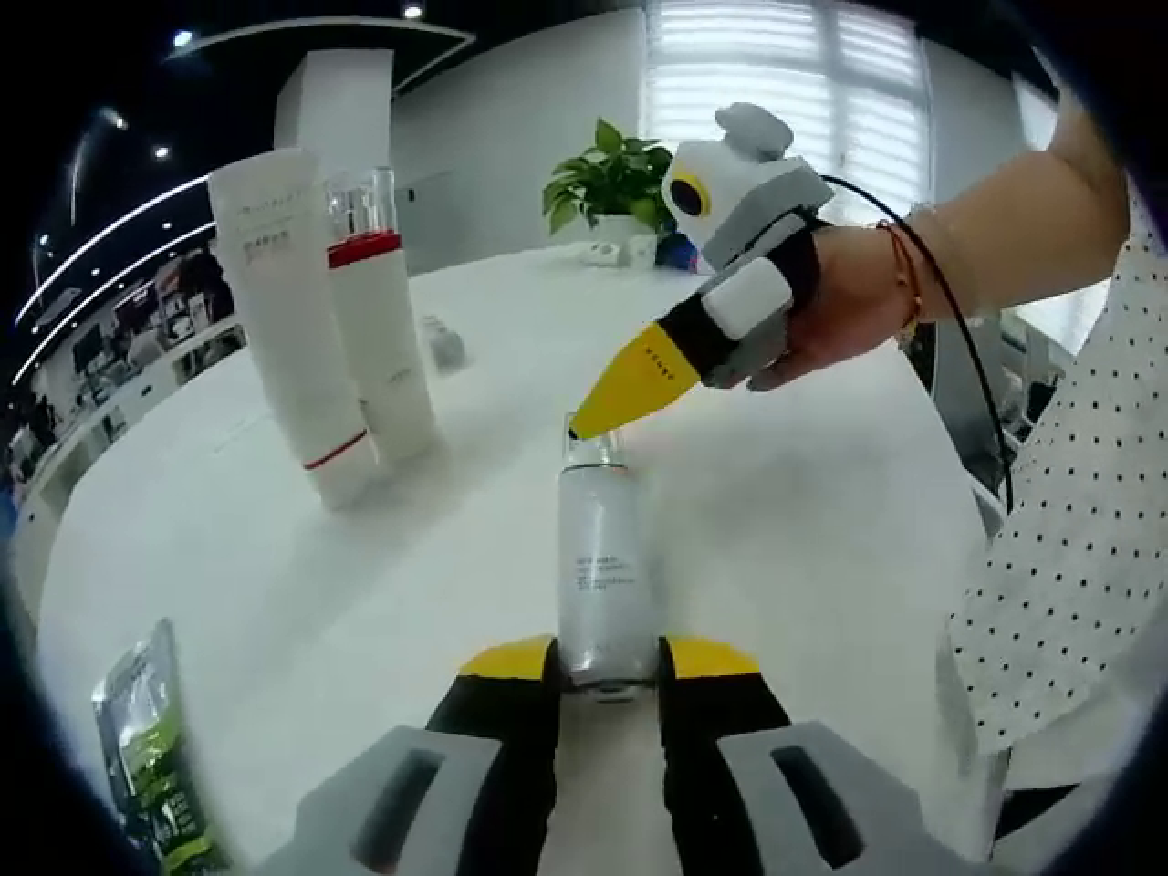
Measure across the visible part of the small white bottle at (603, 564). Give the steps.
Physical size ≈ 2.6 cm
Edges: (559, 564), (645, 564)
Size in pixels = 645 - 559 = 86 px
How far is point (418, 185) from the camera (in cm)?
232.6
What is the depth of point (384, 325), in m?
0.166
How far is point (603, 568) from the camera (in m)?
0.108
